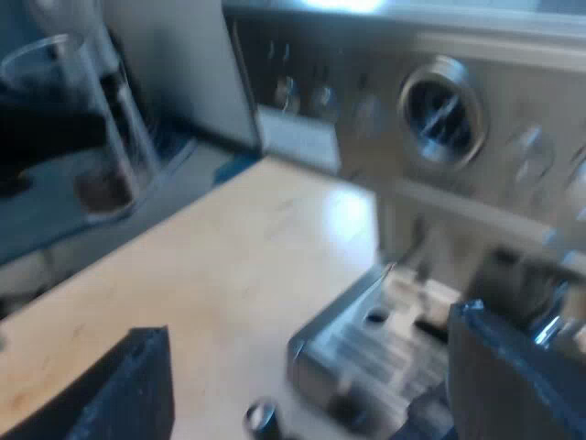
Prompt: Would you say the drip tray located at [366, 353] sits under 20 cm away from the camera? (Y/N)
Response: N.

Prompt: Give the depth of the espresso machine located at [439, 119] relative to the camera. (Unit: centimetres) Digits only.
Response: 24.6

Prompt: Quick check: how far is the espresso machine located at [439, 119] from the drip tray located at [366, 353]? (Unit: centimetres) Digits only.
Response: 25.0

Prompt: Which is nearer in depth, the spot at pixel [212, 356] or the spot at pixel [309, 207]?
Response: spot at pixel [212, 356]

